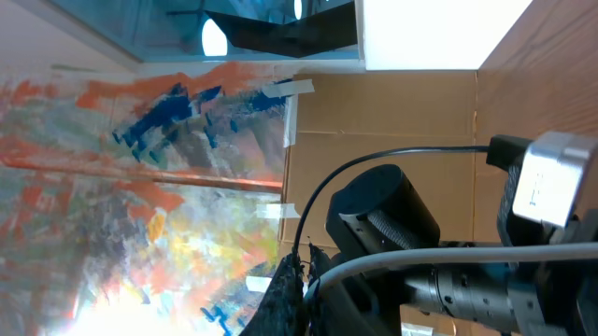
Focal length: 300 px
depth order pixel x=212, y=225 vs pixel x=350, y=210 - farther:
pixel x=212, y=225
pixel x=212, y=225 → pixel x=48, y=258 length:
75.3 cm
pixel x=312, y=123 depth value:
106.7 cm
camera range to pixel x=48, y=258:
124.4 cm
lens-to-pixel x=48, y=136 distance:
132.1 cm
deeper object, pixel x=522, y=206 vs pixel x=48, y=226:
pixel x=48, y=226
